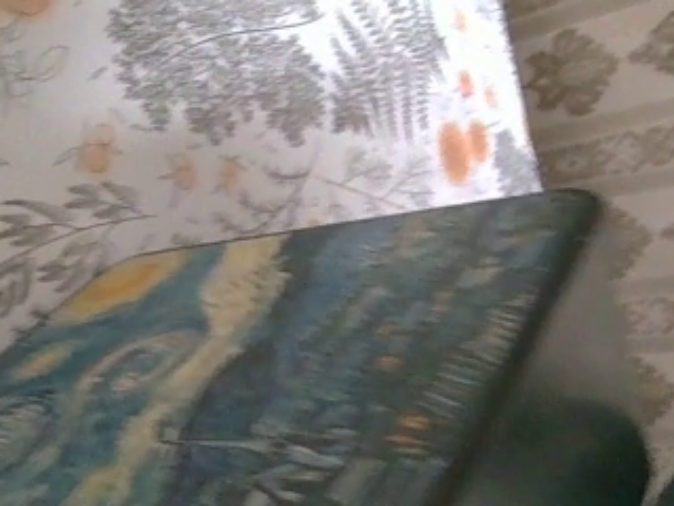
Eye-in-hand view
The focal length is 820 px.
### Point (x=447, y=435) further away than point (x=354, y=15)? Reply YES or NO.
NO

### the depth at point (x=114, y=15)?
About 32.5 cm from the camera.

### please estimate depth for point (x=573, y=138)
I'd say 71.6 cm.

### What's the distance to point (x=649, y=131) from the camera position?
It's roughly 68.5 cm from the lens.

